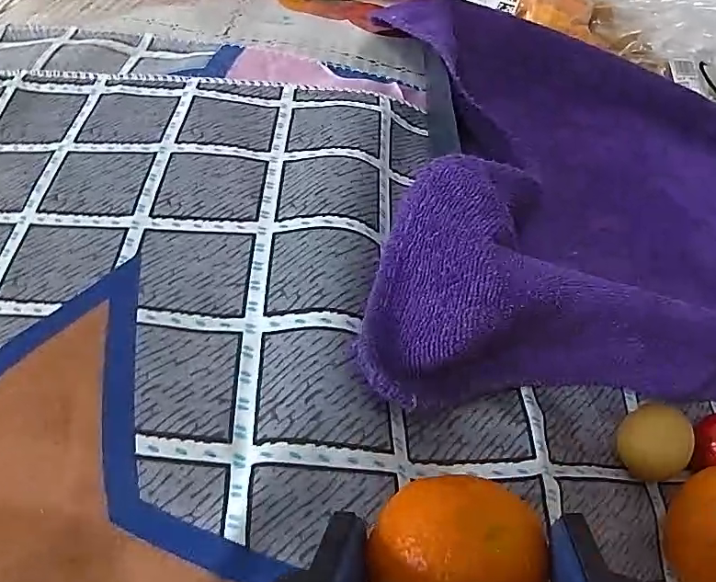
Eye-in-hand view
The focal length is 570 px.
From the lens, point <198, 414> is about 0.133 m away.
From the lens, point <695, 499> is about 0.126 m away.
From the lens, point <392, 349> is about 0.146 m away.
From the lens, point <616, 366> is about 0.159 m away.
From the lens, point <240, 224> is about 0.179 m away.
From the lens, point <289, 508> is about 0.123 m away.
